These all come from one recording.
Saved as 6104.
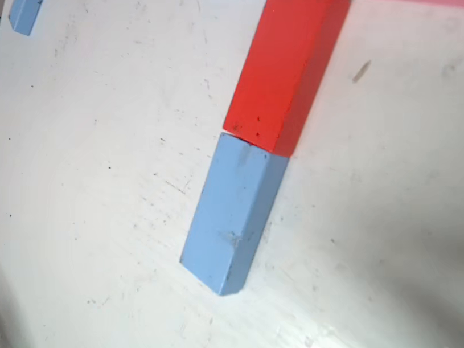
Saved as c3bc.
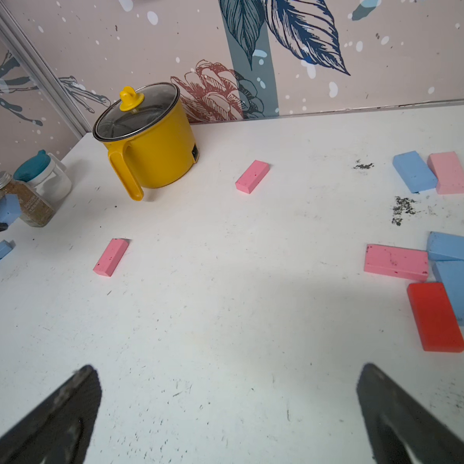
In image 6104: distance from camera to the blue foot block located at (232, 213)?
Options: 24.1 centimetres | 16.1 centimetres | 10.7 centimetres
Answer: 16.1 centimetres
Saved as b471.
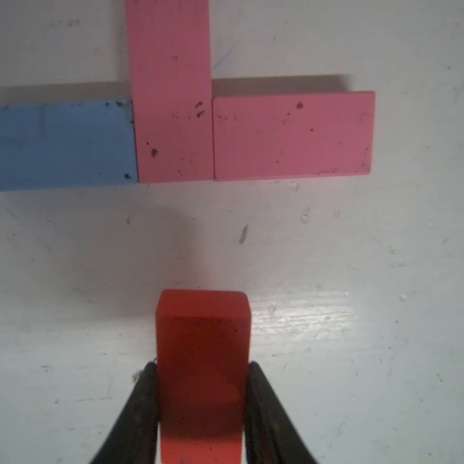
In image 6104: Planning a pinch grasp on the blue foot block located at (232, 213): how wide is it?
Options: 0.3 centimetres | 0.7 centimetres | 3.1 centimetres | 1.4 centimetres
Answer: 3.1 centimetres
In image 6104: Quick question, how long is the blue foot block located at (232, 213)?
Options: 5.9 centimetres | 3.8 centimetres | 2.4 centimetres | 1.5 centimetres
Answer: 5.9 centimetres
